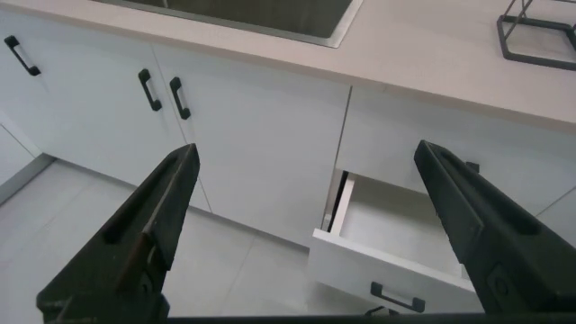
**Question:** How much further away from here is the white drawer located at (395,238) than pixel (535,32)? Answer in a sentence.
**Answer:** It's 7.8 inches deeper.

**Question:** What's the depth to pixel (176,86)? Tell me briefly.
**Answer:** Depth: 22.8 inches.

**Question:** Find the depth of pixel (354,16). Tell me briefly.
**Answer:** 22.4 inches or so.

